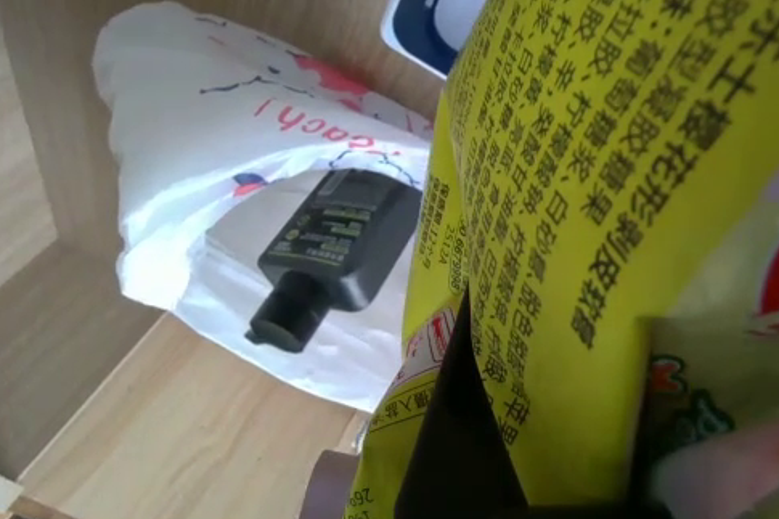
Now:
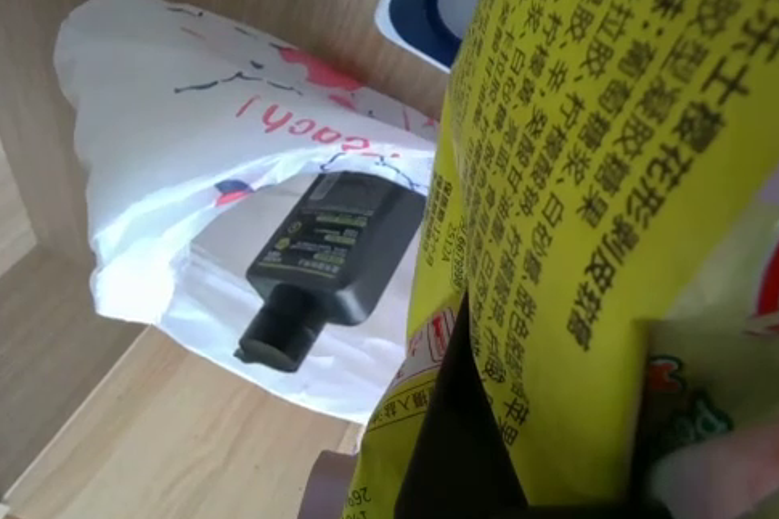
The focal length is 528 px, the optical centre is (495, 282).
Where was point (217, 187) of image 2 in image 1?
[235, 179]
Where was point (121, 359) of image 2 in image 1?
[134, 348]
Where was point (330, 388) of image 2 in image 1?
[334, 375]
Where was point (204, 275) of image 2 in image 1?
[217, 265]
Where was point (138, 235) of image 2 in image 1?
[163, 221]
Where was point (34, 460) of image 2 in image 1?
[48, 443]
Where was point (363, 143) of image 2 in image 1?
[368, 142]
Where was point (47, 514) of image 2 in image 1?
[58, 497]
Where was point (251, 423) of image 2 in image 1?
[255, 416]
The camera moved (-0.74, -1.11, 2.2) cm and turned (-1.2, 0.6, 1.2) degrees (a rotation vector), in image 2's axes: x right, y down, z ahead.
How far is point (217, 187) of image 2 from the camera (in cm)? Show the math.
In image 1: (235, 179)
Lens distortion: small
Without the rotation = (235, 179) rotated by (1.2, -0.6, -1.2) degrees = (225, 172)
Parallax in y = 172 - 187 = -15 px
Pixels from centre = 172 - 282 = -110 px
Depth = (focal length * move down - pixels from centre * move ahead) / parallax = (528 * (-1.11) - (-110) * 2.2) / (-15) = (-586.08 - (-242)) / (-15) = -344.08 / (-15) = 22.9 cm
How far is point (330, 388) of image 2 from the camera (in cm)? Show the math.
In image 1: (334, 375)
Lens distortion: small
Without the rotation = (334, 375) rotated by (1.2, -0.6, -1.2) degrees = (330, 367)
Parallax in y = 367 - 388 = -21 px
Pixels from centre = 367 - 282 = 85 px
Depth = (focal length * move down - pixels from centre * move ahead) / parallax = (528 * (-1.11) - 85 * 2.2) / (-21) = (-586.08 - 187) / (-21) = -773.08 / (-21) = 36.8 cm
